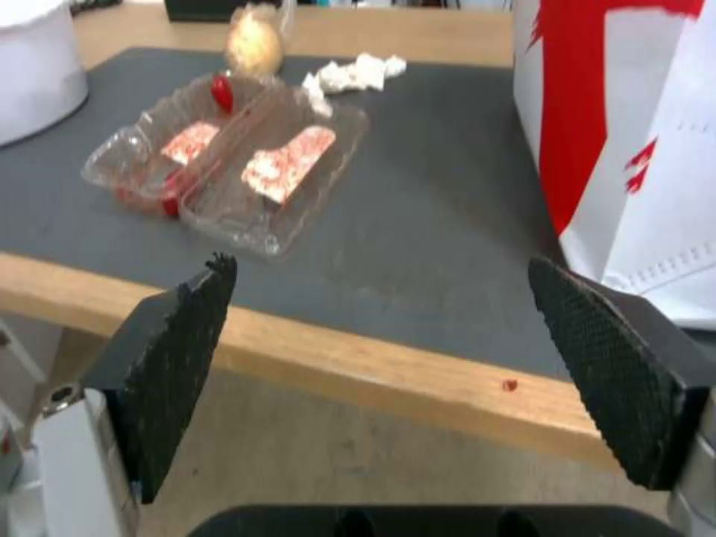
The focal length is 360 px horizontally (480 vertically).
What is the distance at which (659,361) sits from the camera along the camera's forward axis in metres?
0.074

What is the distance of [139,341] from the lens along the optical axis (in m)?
0.083

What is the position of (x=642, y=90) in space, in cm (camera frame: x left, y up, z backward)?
(-13.5, 6.4, -17.1)

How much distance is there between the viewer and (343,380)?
0.231 meters

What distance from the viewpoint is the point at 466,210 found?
1.030ft

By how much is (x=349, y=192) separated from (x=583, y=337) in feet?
0.856

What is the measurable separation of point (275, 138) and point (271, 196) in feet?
0.313

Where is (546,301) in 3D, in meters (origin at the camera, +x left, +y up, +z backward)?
(-0.061, -0.008, -0.118)

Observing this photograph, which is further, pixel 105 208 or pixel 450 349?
pixel 105 208

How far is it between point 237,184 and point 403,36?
0.404 m

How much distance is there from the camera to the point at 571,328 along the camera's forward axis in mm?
104

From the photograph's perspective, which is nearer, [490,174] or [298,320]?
[298,320]

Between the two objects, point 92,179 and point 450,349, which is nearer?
point 450,349

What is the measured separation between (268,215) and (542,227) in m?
0.231

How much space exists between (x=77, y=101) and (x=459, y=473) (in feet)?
3.475

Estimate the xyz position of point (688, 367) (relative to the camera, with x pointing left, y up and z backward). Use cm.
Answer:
(-6.7, -1.5, -7.3)

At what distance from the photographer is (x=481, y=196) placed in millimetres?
324

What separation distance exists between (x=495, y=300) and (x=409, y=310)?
6.1 centimetres

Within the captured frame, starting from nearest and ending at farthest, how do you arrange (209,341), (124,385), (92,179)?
1. (124,385)
2. (209,341)
3. (92,179)

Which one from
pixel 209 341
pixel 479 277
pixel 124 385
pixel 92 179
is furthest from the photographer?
pixel 92 179

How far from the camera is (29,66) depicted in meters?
0.402

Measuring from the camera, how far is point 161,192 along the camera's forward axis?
32.2 centimetres

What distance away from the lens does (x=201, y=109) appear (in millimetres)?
431
